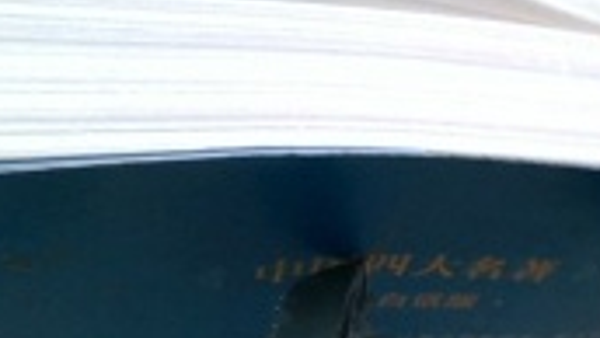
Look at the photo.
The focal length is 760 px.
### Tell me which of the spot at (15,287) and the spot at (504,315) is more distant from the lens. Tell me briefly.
My answer is the spot at (504,315).

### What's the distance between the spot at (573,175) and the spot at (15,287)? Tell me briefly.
The distance is about 8.3 centimetres.

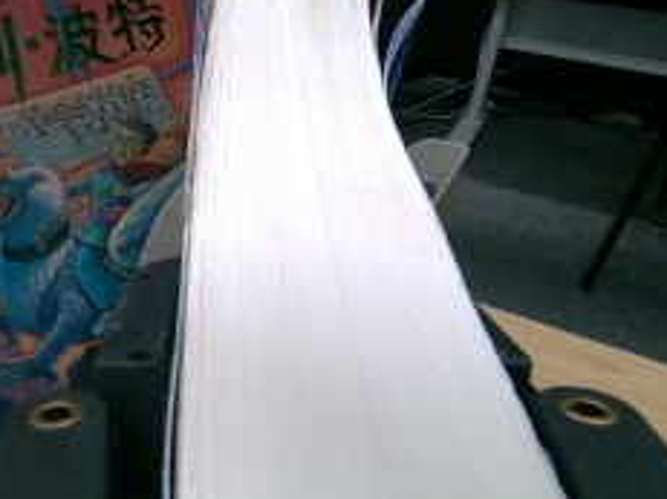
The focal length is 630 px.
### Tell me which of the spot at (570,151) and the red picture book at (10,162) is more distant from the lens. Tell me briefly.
My answer is the spot at (570,151).

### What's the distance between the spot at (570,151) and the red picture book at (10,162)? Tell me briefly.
The distance is about 188.9 centimetres.

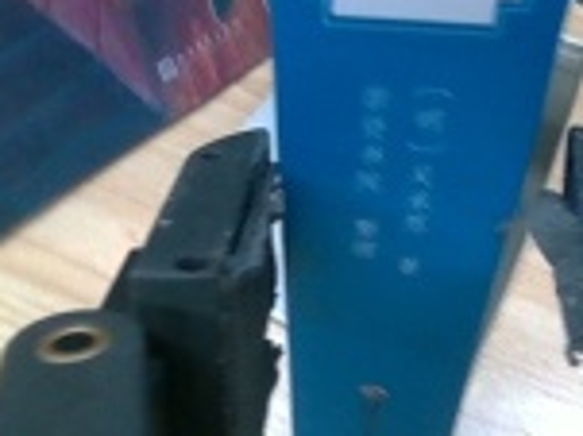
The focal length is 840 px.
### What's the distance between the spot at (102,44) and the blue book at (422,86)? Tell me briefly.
The distance is about 15.3 centimetres.

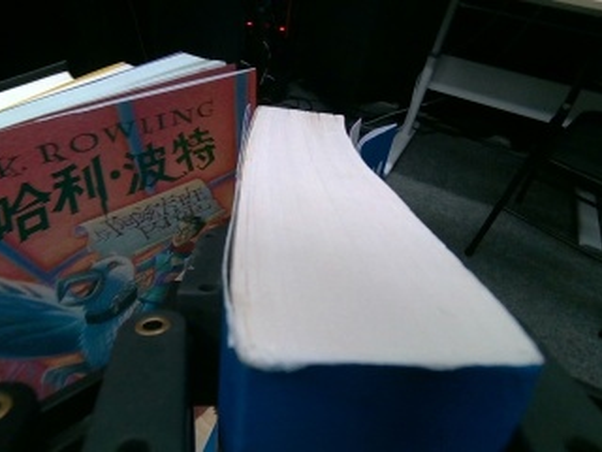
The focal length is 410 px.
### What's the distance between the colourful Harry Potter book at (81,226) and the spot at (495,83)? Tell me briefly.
The distance is about 183.6 centimetres.

